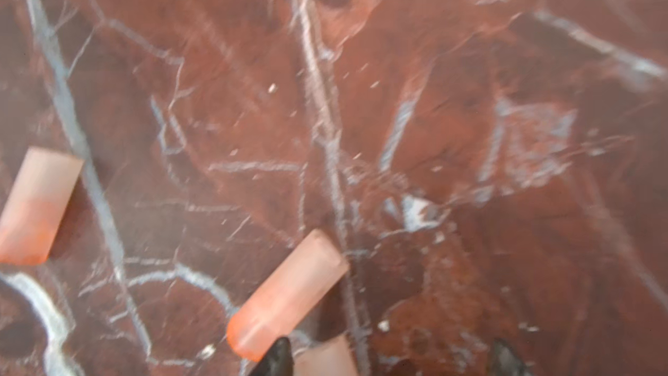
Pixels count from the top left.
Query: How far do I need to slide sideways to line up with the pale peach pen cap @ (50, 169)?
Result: 11.7 centimeters left, roughly.
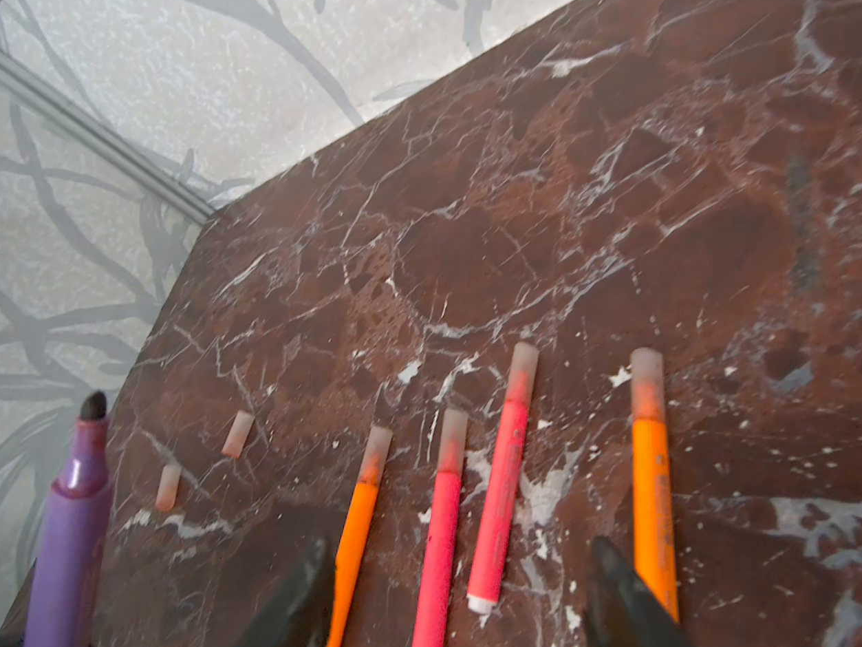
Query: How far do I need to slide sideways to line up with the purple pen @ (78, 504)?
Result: 10.2 centimeters left, roughly.
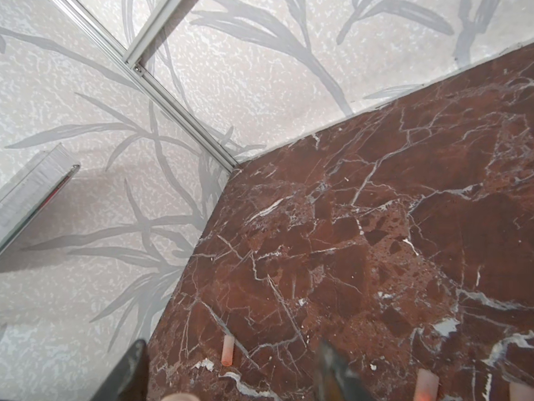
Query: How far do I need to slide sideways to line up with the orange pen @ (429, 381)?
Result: 17.6 centimeters right, roughly.
